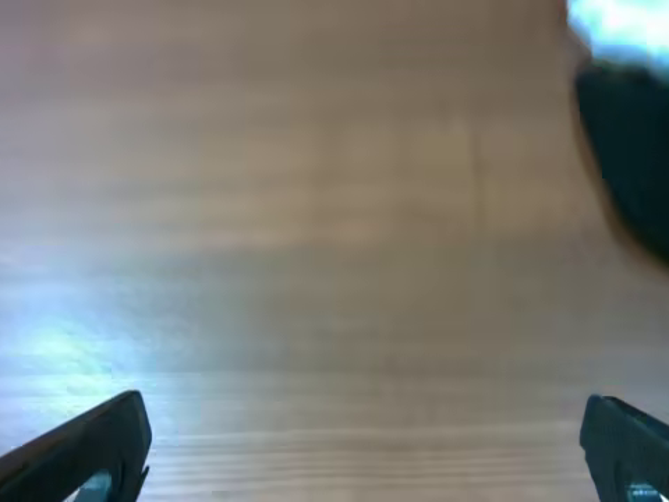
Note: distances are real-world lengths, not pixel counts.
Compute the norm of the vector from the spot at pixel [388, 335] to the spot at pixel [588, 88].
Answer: around 24.9 cm
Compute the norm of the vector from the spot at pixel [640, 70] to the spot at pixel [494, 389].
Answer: around 28.0 cm
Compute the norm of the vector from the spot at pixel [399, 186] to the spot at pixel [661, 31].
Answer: around 26.4 cm
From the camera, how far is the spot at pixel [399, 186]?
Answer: around 32.0 cm
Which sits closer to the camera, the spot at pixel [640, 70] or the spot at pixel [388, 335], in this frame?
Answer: the spot at pixel [388, 335]
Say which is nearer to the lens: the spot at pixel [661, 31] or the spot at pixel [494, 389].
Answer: the spot at pixel [494, 389]
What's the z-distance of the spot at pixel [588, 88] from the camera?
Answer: around 33.2 cm
